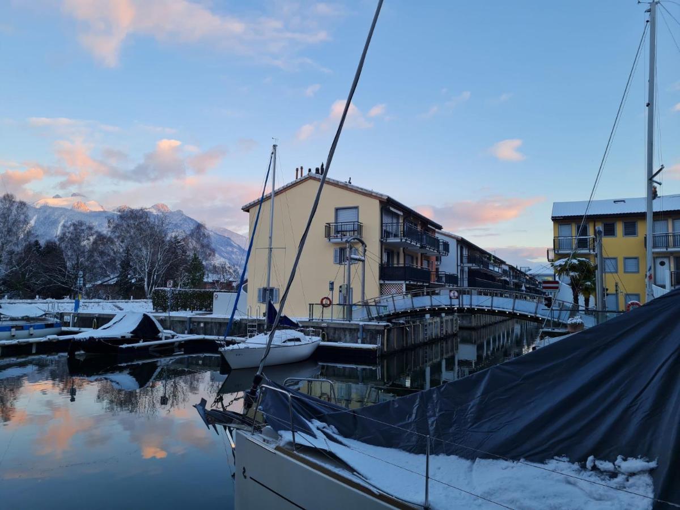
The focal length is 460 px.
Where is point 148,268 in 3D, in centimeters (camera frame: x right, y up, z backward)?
(-2474, -180, -5959)

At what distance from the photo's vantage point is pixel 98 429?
12898 mm

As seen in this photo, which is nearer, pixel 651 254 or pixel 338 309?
pixel 651 254

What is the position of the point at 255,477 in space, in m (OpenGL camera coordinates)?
(-1.06, -2.77, -5.74)

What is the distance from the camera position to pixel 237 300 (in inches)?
992

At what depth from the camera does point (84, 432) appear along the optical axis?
12547 millimetres

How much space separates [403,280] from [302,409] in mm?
30365

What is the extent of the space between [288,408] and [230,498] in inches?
143

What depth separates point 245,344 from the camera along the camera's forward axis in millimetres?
23297

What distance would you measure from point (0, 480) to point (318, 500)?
8.25 meters

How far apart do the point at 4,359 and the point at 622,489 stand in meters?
31.6

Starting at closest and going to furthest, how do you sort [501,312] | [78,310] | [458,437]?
[458,437]
[501,312]
[78,310]

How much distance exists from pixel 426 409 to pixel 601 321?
16.2m

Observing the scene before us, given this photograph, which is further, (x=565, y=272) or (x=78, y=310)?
(x=78, y=310)

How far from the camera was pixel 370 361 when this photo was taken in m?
27.1

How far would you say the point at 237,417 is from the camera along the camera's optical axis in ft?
23.1

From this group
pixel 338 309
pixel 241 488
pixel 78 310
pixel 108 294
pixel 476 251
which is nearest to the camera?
pixel 241 488

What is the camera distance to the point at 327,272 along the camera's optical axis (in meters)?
37.2

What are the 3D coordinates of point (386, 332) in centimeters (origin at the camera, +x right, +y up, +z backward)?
(287, -481, -2867)

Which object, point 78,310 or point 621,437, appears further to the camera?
point 78,310

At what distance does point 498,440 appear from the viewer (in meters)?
4.71

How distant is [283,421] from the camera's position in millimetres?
6109

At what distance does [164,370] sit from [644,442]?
23.7m
